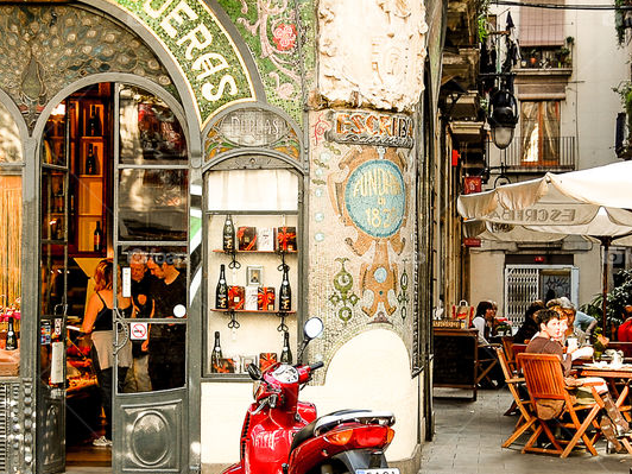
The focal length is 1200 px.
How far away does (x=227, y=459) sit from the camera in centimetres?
979

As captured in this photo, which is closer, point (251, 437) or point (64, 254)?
point (251, 437)

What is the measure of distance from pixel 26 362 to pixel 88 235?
3036 millimetres

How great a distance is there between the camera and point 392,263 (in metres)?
9.87

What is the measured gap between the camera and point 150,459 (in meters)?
9.98

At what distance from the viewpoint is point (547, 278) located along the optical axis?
40743 mm

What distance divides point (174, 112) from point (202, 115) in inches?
14.2

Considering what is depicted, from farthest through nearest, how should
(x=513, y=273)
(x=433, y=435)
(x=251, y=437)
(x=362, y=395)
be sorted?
(x=513, y=273) > (x=433, y=435) > (x=362, y=395) > (x=251, y=437)

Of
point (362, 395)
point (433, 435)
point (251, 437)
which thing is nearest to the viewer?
point (251, 437)

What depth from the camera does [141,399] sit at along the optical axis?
10.00m

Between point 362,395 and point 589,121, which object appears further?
point 589,121

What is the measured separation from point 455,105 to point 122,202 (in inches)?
452

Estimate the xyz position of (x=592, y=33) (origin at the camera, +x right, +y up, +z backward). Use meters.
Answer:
(9.73, 7.16, -42.01)

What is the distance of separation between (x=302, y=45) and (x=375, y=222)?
1567mm

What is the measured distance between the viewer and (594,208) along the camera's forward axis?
13552 millimetres

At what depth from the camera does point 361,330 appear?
974 centimetres

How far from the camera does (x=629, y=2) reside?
120ft

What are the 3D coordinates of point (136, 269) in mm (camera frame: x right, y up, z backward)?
(-1527, -274, -10236)

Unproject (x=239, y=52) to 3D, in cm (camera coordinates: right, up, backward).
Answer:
(-63, 151, -993)

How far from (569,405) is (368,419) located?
5080 millimetres

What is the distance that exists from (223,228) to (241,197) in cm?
30

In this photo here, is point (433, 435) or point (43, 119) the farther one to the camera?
point (433, 435)

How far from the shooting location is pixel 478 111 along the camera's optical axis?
2317 centimetres
